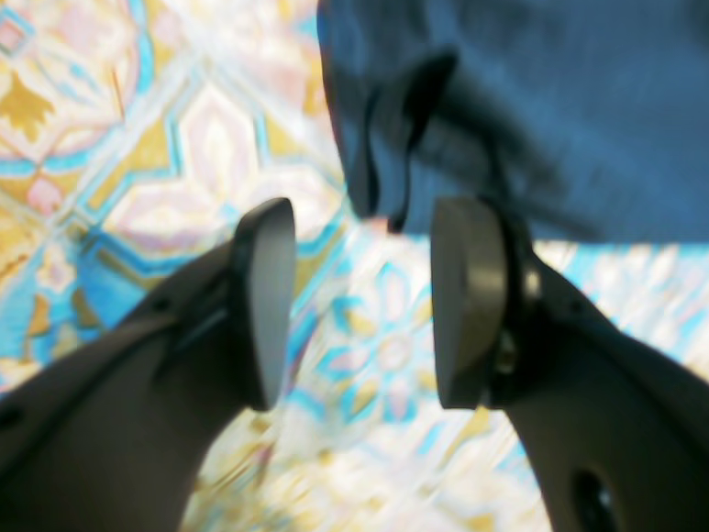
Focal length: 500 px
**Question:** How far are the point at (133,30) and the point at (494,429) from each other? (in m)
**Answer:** About 0.216 meters, straight-line.

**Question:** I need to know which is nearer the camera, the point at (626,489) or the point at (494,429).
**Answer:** Should be the point at (626,489).

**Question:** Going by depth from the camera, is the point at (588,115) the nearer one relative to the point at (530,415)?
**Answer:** No.

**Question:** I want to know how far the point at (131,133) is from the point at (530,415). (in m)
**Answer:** The distance is about 0.160 meters.

